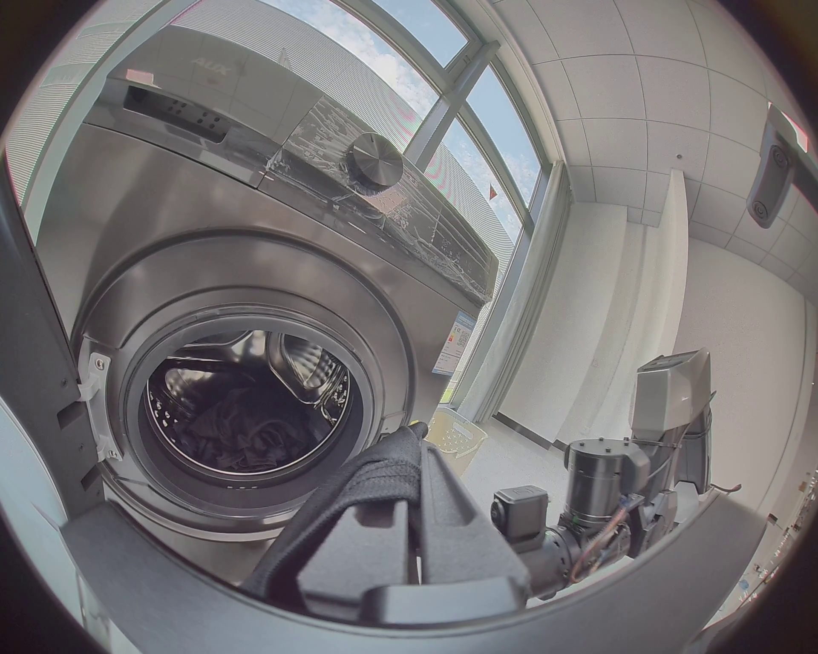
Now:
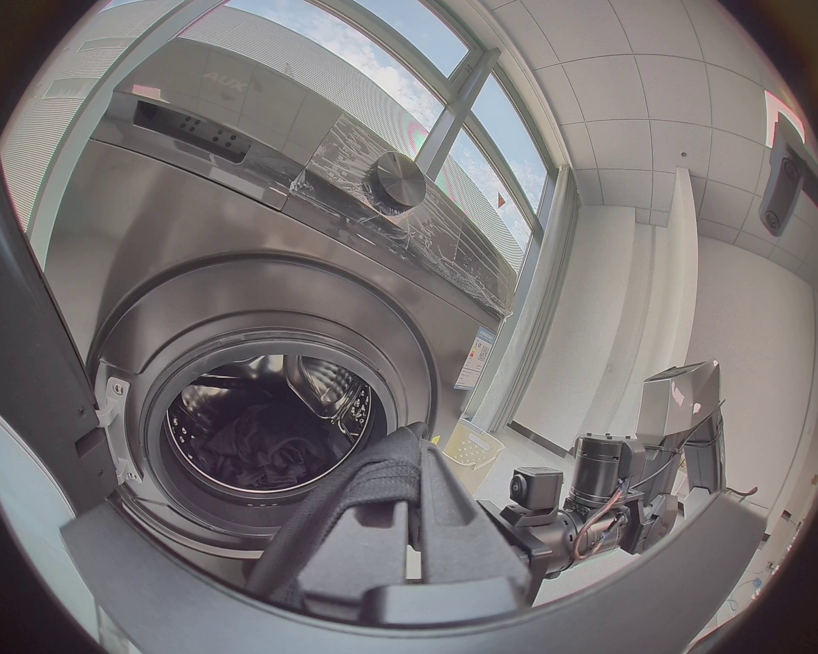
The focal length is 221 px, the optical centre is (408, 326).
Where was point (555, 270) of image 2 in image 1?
[544, 264]
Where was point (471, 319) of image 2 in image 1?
[450, 304]
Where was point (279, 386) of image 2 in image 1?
[261, 371]
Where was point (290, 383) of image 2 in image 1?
[272, 368]
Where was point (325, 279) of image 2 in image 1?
[300, 256]
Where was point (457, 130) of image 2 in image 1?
[450, 119]
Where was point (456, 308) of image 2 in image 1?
[434, 291]
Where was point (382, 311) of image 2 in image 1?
[357, 290]
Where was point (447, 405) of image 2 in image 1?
[425, 390]
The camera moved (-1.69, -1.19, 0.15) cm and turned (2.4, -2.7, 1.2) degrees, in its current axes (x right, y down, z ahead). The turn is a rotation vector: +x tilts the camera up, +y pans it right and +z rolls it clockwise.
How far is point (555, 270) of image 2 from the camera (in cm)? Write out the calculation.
In image 1: (544, 264)
Lens distortion: too large to triangulate
Estimated depth: about 187.5 cm
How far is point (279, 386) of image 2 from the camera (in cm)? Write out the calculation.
In image 1: (261, 371)
Lens distortion: too large to triangulate
Estimated depth: about 45.8 cm
